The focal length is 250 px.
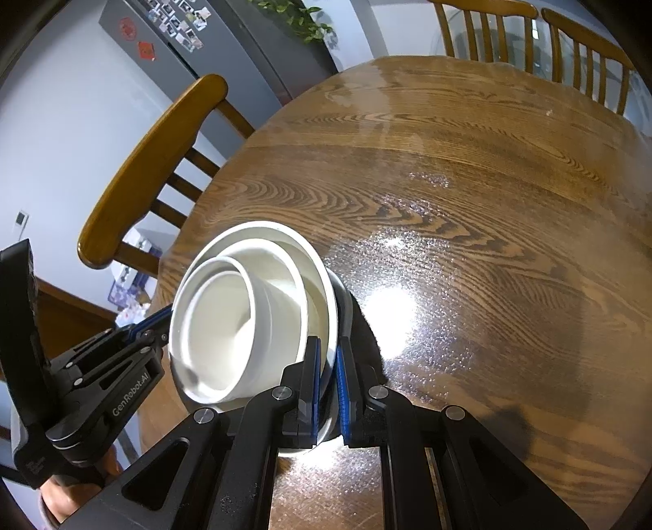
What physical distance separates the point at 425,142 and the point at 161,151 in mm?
422

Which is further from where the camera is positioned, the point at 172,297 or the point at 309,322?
the point at 172,297

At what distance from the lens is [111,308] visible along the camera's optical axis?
1202 millimetres

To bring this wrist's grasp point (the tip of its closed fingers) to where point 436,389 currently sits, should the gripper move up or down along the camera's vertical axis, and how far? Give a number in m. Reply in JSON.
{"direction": "down", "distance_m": 0.035}

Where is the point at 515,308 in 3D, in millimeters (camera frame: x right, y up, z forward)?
(131, -20, 135)

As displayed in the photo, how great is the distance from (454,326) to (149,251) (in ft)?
4.77

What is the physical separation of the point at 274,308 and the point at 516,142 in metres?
0.28

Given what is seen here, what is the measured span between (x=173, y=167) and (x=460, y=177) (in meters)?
0.46

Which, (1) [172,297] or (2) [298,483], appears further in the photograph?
(1) [172,297]

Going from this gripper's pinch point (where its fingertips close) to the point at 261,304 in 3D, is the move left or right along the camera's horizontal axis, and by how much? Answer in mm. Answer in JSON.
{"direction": "left", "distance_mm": 31}

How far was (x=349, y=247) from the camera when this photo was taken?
0.672 ft

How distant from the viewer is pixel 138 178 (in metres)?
0.32

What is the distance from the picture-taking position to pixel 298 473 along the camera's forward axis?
0.14 meters

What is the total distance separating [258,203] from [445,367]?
0.25 m

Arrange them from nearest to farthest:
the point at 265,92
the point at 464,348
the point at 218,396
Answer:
the point at 218,396 → the point at 464,348 → the point at 265,92

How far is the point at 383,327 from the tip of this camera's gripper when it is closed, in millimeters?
57

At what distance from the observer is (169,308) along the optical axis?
171 millimetres

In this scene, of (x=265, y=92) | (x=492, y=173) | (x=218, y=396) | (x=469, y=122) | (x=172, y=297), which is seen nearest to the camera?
(x=218, y=396)

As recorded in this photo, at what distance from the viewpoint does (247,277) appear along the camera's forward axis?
120 mm

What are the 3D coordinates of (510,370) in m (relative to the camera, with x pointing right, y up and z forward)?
(0.122, -0.060, 0.122)

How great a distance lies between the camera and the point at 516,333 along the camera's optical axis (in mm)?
129

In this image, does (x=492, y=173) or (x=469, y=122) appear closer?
(x=492, y=173)

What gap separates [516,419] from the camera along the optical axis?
0.351ft

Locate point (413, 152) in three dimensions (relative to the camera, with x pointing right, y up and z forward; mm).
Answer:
(90, 127, 219)

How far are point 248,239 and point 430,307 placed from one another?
0.430 feet

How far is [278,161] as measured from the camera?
29.5 centimetres

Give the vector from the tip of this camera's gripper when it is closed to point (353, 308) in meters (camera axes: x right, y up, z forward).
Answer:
(0.021, 0.015, 0.053)
